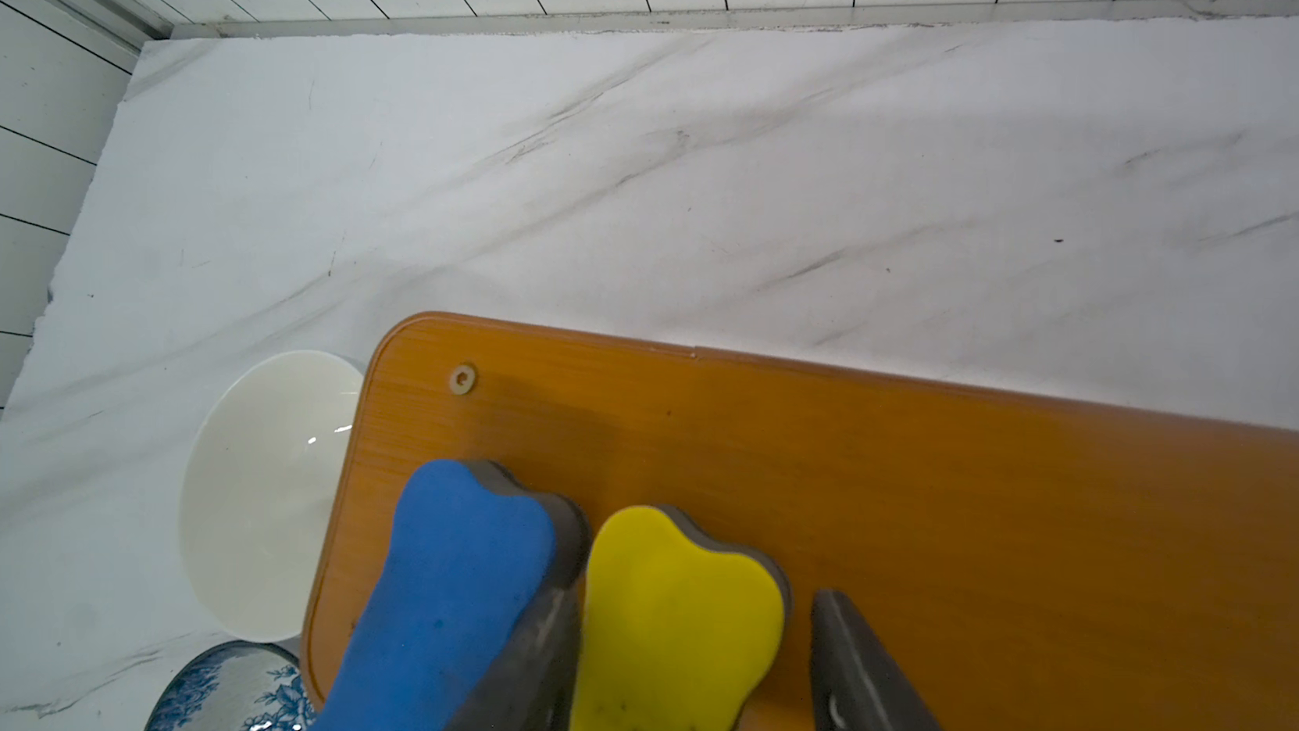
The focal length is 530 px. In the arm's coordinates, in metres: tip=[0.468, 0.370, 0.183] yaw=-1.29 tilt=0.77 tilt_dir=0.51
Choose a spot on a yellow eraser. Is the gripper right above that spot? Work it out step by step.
Yellow eraser: at (685, 606)
Going straight down, the gripper lands at: (696, 622)
Offset right in the picture ≈ 0.000 m
Offset up in the picture ≈ 0.003 m
Picture right, in the arm's axes = (cos(yaw), sin(yaw)) = (cos(-1.29), sin(-1.29)) = (0.277, -0.961)
Picture up, in the arm's axes = (-sin(yaw), cos(yaw)) = (0.961, 0.277)
Move = offset right · picture right + offset up · picture up = 0.000 · (0.277, -0.961) + 0.003 · (0.961, 0.277) = (0.003, 0.001) m
Goal = tip + move = (0.468, 0.370) + (0.003, 0.001) = (0.471, 0.371) m
Length of the move = √(0.003² + 0.001²) = 0.003 m
Lined up (within 0.02 m)? 0.003 < 0.02, so yes
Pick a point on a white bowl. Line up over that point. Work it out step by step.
White bowl: at (273, 436)
Going straight down, the gripper lands at: (696, 622)
Offset right in the picture ≈ -0.252 m
Offset up in the picture ≈ 0.043 m
Picture right, in the arm's axes = (cos(yaw), sin(yaw)) = (cos(-1.29), sin(-1.29)) = (0.277, -0.961)
Picture up, in the arm's axes = (-sin(yaw), cos(yaw)) = (0.961, 0.277)
Move = offset right · picture right + offset up · picture up = -0.252 · (0.277, -0.961) + 0.043 · (0.961, 0.277) = (-0.028, 0.254) m
Goal = tip + move = (0.468, 0.370) + (-0.028, 0.254) = (0.440, 0.624) m
Length of the move = √((-0.028)² + 0.254²) = 0.256 m
Lined up before the move (within 0.02 m)? 0.256 ≥ 0.02, so no
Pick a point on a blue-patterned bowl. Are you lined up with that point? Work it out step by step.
Blue-patterned bowl: at (232, 714)
Going straight down, the gripper lands at: (696, 622)
Offset right in the picture ≈ -0.259 m
Offset up in the picture ≈ -0.080 m
Picture right, in the arm's axes = (cos(yaw), sin(yaw)) = (cos(-1.29), sin(-1.29)) = (0.277, -0.961)
Picture up, in the arm's axes = (-sin(yaw), cos(yaw)) = (0.961, 0.277)
Move = offset right · picture right + offset up · picture up = -0.259 · (0.277, -0.961) + (-0.080) · (0.961, 0.277) = (-0.149, 0.227) m
Goal = tip + move = (0.468, 0.370) + (-0.149, 0.227) = (0.319, 0.597) m
Length of the move = √((-0.149)² + 0.227²) = 0.272 m
Lined up (within 0.02 m)? 0.272 ≥ 0.02, so no
